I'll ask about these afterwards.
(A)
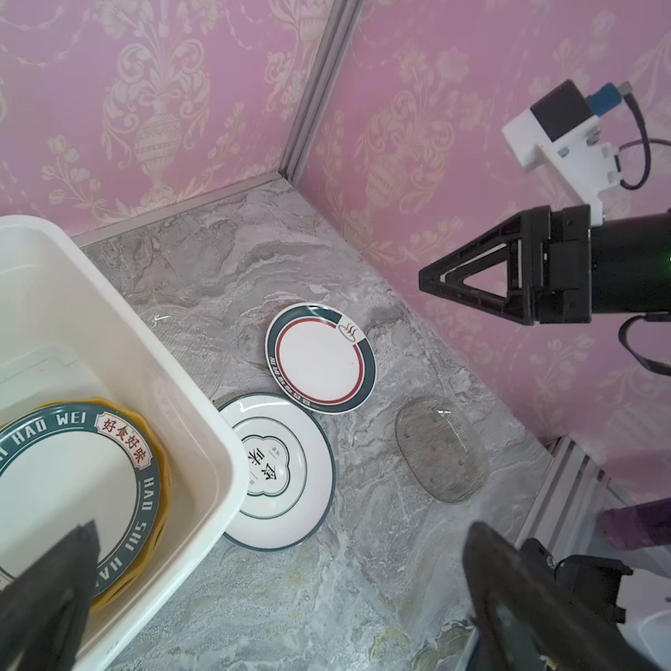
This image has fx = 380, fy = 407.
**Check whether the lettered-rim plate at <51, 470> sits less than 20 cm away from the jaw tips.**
No.

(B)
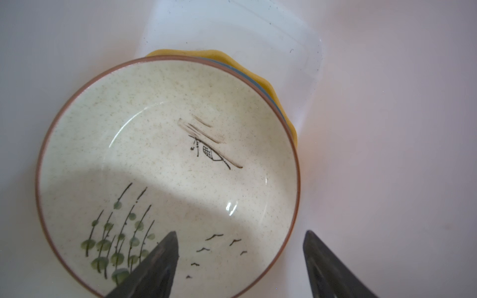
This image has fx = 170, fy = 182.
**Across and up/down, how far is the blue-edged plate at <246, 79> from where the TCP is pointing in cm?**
0.6 cm right; 7.3 cm up.

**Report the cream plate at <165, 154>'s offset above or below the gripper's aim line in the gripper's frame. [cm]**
1.8 cm up.

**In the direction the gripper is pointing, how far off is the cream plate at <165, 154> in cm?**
6.0 cm.

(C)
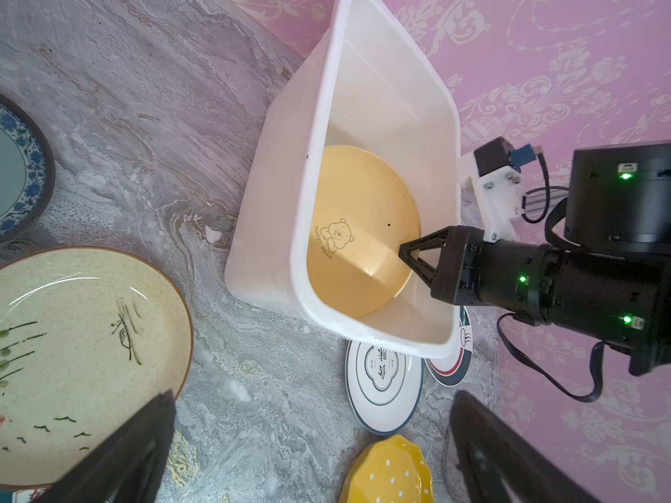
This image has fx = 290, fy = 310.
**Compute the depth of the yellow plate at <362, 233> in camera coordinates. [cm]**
36.0 cm.

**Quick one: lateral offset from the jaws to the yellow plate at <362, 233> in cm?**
6.7 cm right.

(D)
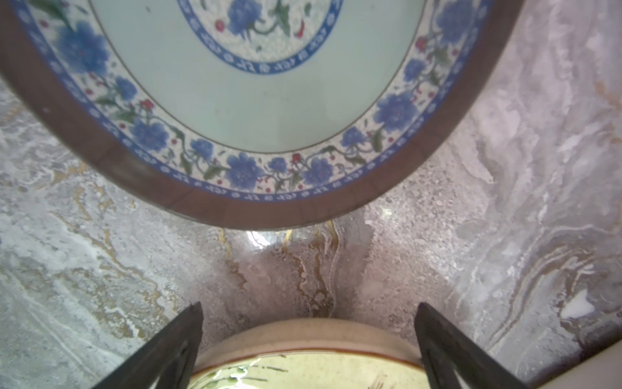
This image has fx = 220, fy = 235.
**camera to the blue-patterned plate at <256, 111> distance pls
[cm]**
8.2 cm.

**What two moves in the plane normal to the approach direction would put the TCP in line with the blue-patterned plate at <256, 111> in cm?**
1.8 cm left; 7.6 cm up.

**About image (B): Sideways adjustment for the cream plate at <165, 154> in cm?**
6.0 cm left.

